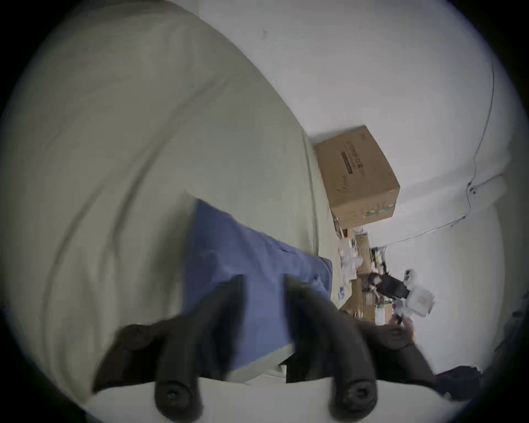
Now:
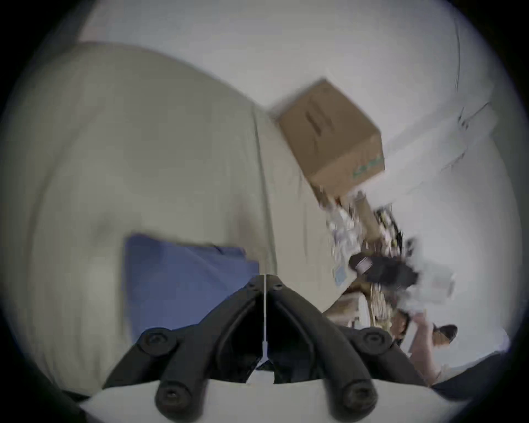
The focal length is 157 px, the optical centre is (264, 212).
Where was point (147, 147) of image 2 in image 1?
[258, 152]
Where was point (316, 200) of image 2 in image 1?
[334, 227]
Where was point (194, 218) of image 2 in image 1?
[285, 223]
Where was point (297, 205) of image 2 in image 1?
[325, 229]
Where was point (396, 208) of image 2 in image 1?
[389, 251]
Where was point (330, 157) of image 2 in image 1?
[354, 195]
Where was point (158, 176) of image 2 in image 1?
[267, 182]
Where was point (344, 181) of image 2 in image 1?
[357, 217]
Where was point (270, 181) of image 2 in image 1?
[314, 205]
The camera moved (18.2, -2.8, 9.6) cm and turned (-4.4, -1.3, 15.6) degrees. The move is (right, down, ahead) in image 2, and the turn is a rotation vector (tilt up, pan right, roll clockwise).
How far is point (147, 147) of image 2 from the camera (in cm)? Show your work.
Match in image 1: (258, 152)
Lens distortion: too large to triangulate
Depth by eye ≈ 23.2 cm
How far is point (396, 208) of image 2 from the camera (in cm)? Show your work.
Match in image 1: (389, 251)
Lens distortion: too large to triangulate
Depth by eye ≈ 240.8 cm
